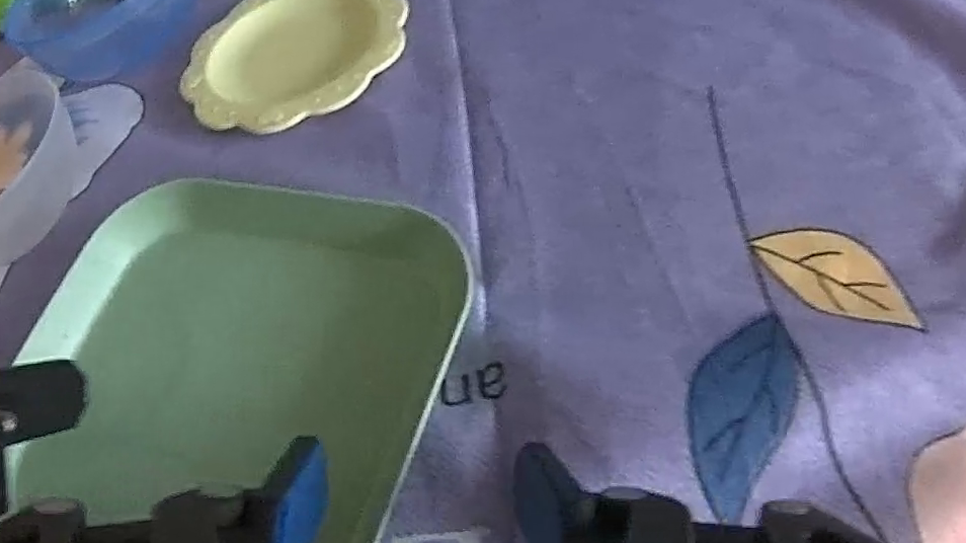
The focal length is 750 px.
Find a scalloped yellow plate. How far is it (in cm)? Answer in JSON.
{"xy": [302, 49], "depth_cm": 30.0}
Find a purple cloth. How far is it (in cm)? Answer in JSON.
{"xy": [887, 63], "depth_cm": 22.4}
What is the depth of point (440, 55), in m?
0.278
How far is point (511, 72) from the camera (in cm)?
26.3
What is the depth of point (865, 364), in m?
0.167
